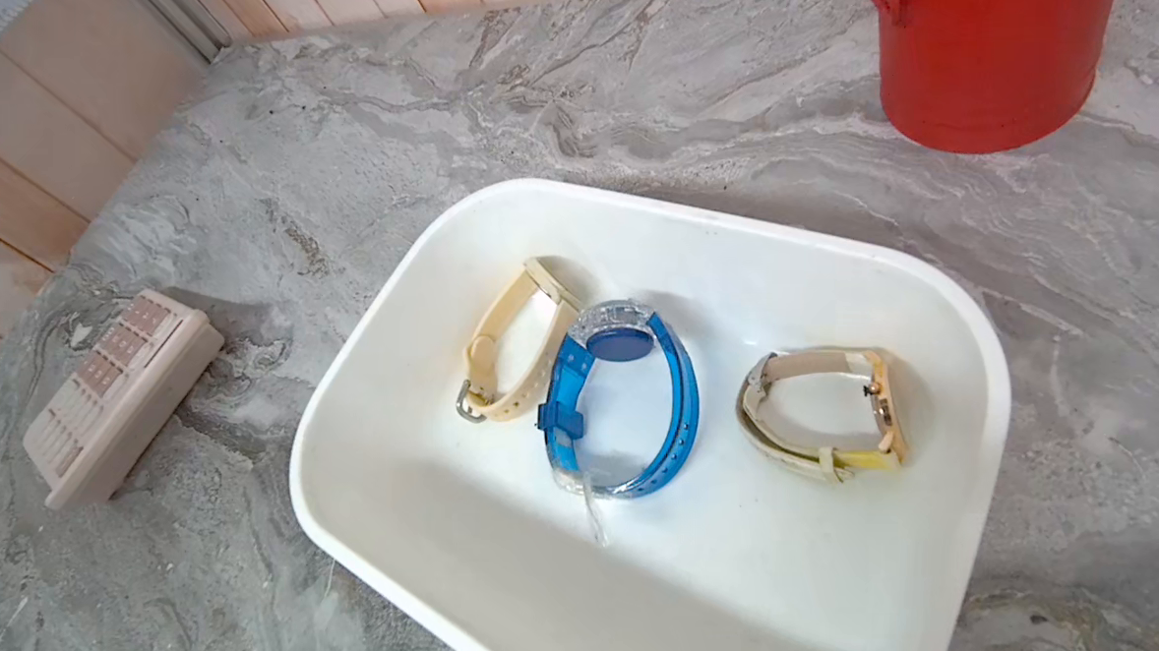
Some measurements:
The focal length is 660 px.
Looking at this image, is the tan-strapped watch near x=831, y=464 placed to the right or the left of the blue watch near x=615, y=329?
Right
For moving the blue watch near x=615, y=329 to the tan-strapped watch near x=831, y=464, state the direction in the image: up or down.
Down
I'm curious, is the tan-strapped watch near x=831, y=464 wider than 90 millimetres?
No
